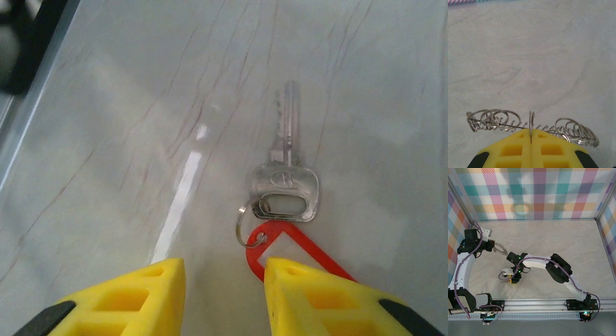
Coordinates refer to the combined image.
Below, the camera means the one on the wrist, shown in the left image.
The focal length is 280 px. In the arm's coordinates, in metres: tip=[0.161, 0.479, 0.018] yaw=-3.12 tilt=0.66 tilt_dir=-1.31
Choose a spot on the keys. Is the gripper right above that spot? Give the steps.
Keys: at (286, 183)
Going straight down, the gripper lands at: (228, 269)
Offset right in the picture: about 0.023 m
Offset up in the picture: about 0.030 m
Picture right, in the arm's axes = (cos(yaw), sin(yaw)) = (cos(-3.12), sin(-3.12)) = (-1.000, -0.022)
Picture up, in the arm's axes = (-sin(yaw), cos(yaw)) = (0.022, -1.000)
Move = offset right * picture right + offset up * picture up = 0.023 * (-1.000, -0.022) + 0.030 * (0.022, -1.000) = (-0.022, -0.031) m
Goal = tip + move = (0.161, 0.479) + (-0.022, -0.031) = (0.139, 0.448) m
Distance to move = sqrt((-0.022)^2 + (-0.031)^2) = 0.038 m
Lined up (within 0.02 m)? 0.038 >= 0.02, so no
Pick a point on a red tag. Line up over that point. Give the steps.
Red tag: at (297, 250)
Going straight down, the gripper lands at: (228, 269)
Offset right in the picture: about 0.024 m
Offset up in the picture: about 0.006 m
Picture right, in the arm's axes = (cos(yaw), sin(yaw)) = (cos(-3.12), sin(-3.12)) = (-1.000, -0.022)
Picture up, in the arm's axes = (-sin(yaw), cos(yaw)) = (0.022, -1.000)
Move = offset right * picture right + offset up * picture up = 0.024 * (-1.000, -0.022) + 0.006 * (0.022, -1.000) = (-0.024, -0.007) m
Goal = tip + move = (0.161, 0.479) + (-0.024, -0.007) = (0.137, 0.472) m
Distance to move = sqrt((-0.024)^2 + (-0.007)^2) = 0.025 m
Lined up to begin with (within 0.02 m)? 0.025 >= 0.02, so no
